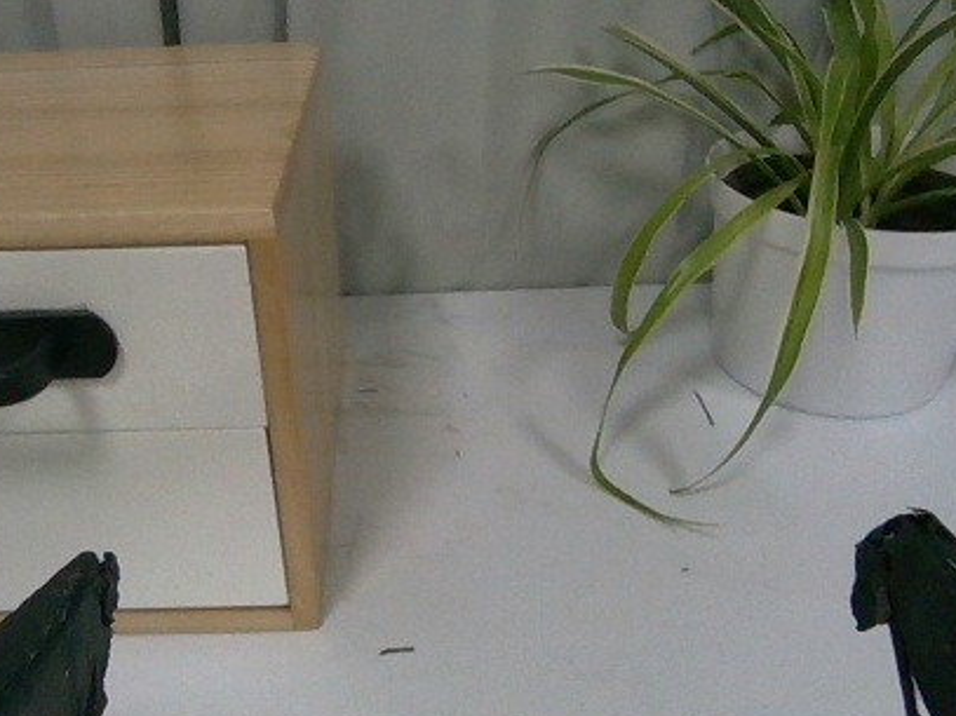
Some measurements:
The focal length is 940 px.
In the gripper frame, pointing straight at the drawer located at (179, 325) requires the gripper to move down.
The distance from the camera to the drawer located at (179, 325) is 0.342 m.
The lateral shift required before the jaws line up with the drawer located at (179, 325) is 0.082 m to the left.
